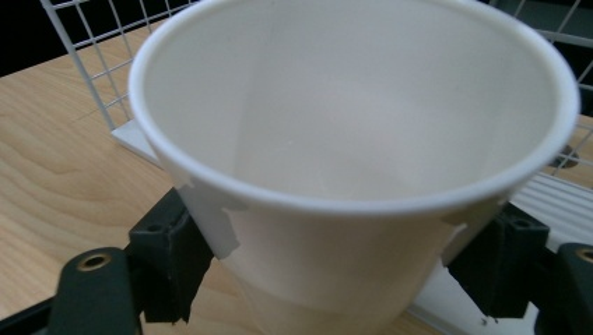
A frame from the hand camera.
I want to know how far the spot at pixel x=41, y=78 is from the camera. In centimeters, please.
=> approx. 35.6 cm
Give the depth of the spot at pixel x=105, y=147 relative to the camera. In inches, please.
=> approx. 10.7 in
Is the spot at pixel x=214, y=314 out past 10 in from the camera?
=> no
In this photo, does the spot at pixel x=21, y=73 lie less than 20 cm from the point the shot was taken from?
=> no
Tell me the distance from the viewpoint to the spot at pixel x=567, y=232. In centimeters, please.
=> approx. 19.6 cm
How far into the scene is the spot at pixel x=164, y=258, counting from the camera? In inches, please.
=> approx. 2.6 in
